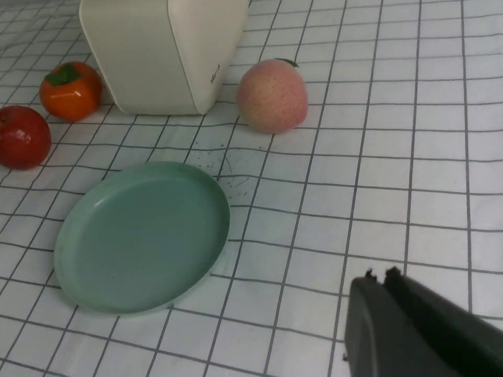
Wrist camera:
### Which is nearest the camera out of the orange persimmon at [70, 88] and the plate at [143, 236]?
the plate

### With the gripper opened to 400 millimeters, will the plate at [143, 236] fit between the fingers? Yes or no?
yes

